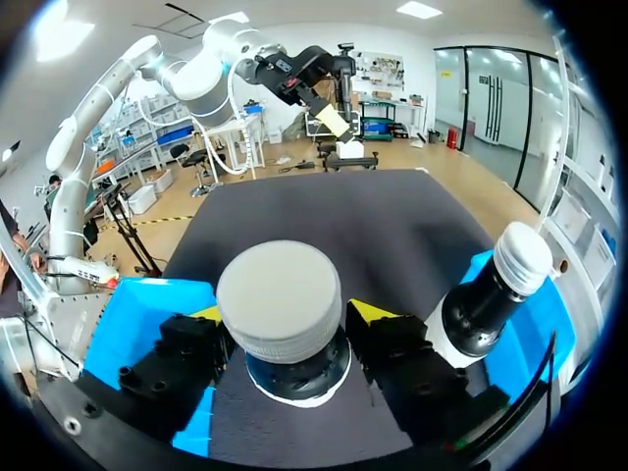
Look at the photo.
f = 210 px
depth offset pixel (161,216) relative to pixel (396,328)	185.6 cm
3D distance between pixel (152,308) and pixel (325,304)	31.7 cm
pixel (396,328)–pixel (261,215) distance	39.3 cm
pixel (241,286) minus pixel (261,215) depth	-36.3 cm
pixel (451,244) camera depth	32.3 cm
